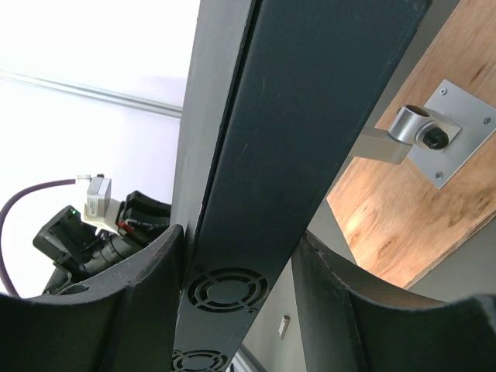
Gripper needs to go left or right to reach the small metal bracket seen at (469,112)? -> Right
how far forward along the gripper's axis is the small metal bracket seen at (469,112) relative to the finger tips
I need it in centimeters. Roughly is fine. -> Approx. 20 cm
